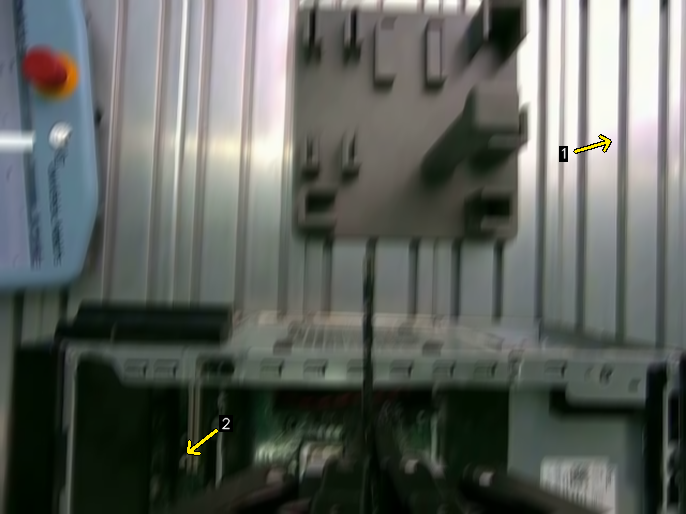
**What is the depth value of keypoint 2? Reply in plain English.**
Depth: 354 mm.

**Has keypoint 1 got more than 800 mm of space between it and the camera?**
no

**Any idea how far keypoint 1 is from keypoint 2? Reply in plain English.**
About 473 mm.

